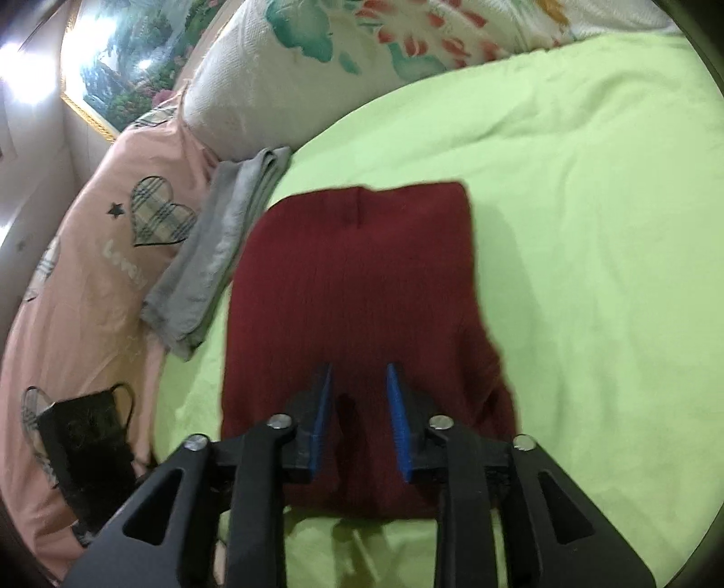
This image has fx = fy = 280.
Camera-to-spot at pixel 450,185 range, in cm? A rough figure will do. Tell me briefly.
20 cm, roughly.
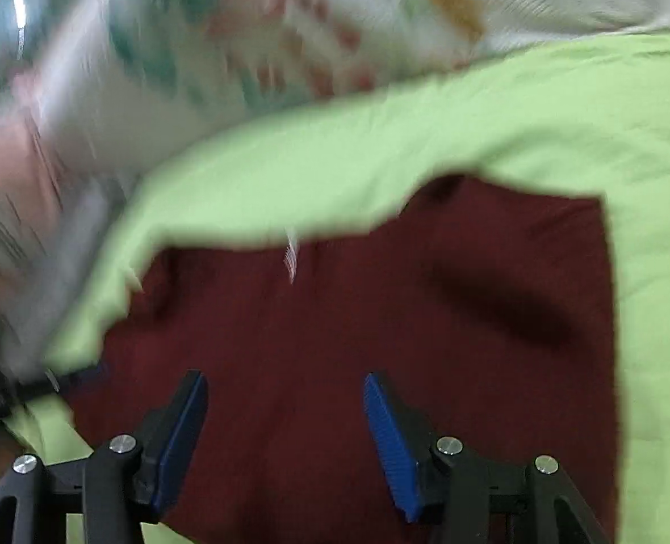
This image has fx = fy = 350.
Camera-to-spot at pixel 410,187 range, in cm? A rough figure will do. Tell me briefly.
28 cm, roughly.
